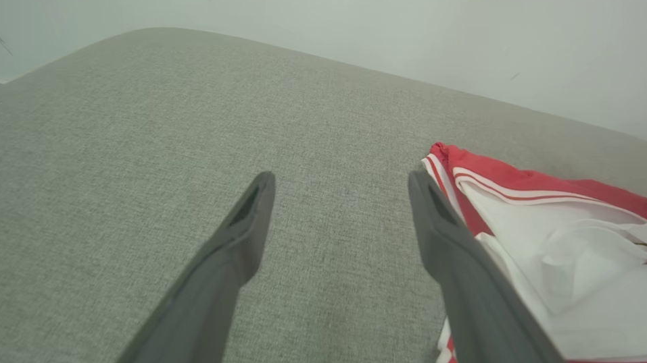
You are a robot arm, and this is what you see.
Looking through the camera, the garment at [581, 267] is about 18.6 centimetres away.
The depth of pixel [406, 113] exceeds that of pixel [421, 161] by 7.8 centimetres.
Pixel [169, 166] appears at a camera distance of 22.5 centimetres.
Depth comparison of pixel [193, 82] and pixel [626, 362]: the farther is pixel [193, 82].
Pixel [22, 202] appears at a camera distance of 19.1 centimetres.
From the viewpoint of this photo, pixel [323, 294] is 17.7 centimetres away.
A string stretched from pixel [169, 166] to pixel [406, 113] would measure 22.7 centimetres.
